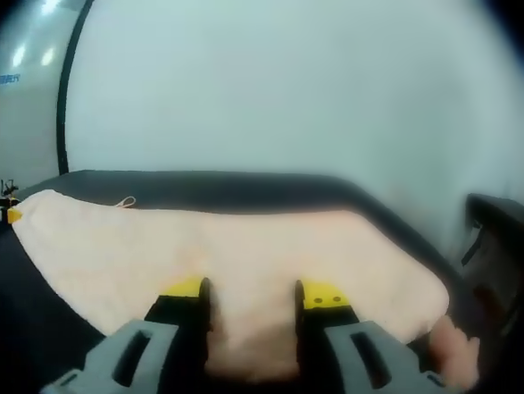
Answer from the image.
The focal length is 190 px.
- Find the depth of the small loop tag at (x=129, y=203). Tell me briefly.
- 24.7 cm, roughly.
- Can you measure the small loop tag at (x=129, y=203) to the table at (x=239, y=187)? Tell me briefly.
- 20.3 cm or so.
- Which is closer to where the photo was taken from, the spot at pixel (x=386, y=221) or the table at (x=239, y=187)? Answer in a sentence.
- The spot at pixel (x=386, y=221) is closest.
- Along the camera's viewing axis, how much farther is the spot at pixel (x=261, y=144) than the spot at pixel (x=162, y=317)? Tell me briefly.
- 41.1 cm more distance.
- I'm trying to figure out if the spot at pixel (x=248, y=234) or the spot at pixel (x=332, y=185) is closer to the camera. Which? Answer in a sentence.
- The spot at pixel (x=248, y=234) is nearer.
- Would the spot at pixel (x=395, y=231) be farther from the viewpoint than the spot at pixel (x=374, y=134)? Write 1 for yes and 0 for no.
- 0
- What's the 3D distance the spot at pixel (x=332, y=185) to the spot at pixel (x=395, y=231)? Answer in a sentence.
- My estimate is 21.1 cm.
